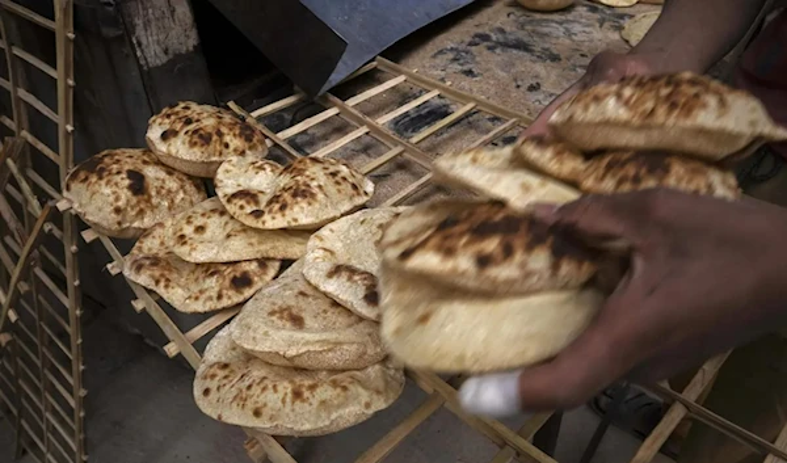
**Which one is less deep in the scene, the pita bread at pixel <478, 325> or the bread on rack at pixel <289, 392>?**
The pita bread

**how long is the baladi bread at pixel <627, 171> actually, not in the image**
17.2 centimeters

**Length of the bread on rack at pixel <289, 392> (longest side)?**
19.3 centimeters

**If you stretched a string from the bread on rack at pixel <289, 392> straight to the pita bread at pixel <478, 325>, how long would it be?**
28.2 centimeters

